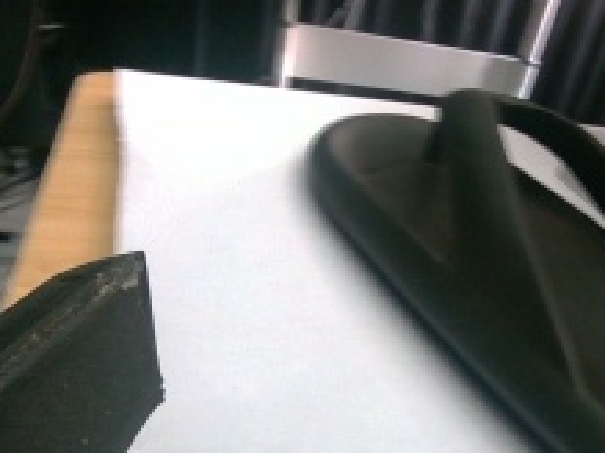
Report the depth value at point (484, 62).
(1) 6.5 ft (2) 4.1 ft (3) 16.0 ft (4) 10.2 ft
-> 1
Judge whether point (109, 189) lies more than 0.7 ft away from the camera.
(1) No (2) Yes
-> 2
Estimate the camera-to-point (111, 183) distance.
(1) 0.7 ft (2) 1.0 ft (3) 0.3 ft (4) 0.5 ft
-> 2
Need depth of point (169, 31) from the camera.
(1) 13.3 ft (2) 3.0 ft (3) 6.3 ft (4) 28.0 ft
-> 3
